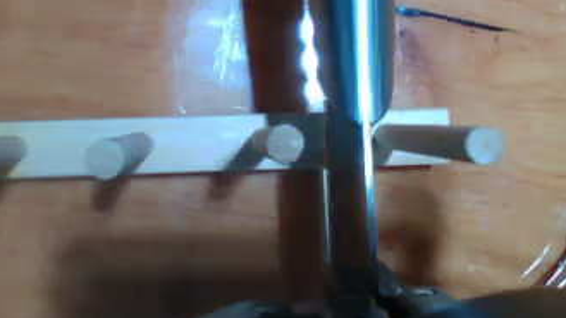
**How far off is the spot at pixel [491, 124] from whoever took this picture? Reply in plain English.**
The camera sees the spot at pixel [491, 124] at a depth of 32.0 centimeters.

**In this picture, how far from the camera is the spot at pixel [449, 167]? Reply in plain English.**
From the lens, the spot at pixel [449, 167] is about 32.2 centimeters away.

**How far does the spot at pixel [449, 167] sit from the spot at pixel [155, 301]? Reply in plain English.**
The spot at pixel [449, 167] lies at a distance from the spot at pixel [155, 301] of about 13.4 centimeters.

